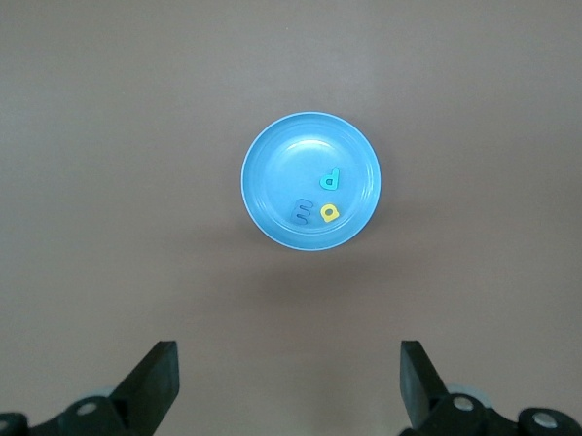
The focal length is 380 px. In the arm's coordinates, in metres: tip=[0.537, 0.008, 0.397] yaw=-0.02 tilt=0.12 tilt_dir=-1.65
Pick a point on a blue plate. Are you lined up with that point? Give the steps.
Blue plate: pixel (291, 153)
Spot straight below the gripper: (309, 193)
Offset right in the image ~ -0.024 m
Offset up in the image ~ 0.060 m
Image right, in the arm's axes = (cos(yaw), sin(yaw)) = (cos(-0.02), sin(-0.02)) = (1.000, -0.020)
Image up, in the arm's axes = (-sin(yaw), cos(yaw)) = (0.020, 1.000)
Move = offset right * image right + offset up * image up = -0.024 * (1.000, -0.020) + 0.060 * (0.020, 1.000) = (-0.023, 0.060) m
Target = tip + move = (0.537, 0.008) + (-0.023, 0.060) = (0.514, 0.068) m
Length of the move = sqrt((-0.023)**2 + 0.060**2) = 0.064 m
Lined up (within 0.02 m)? 0.064 >= 0.02, so no
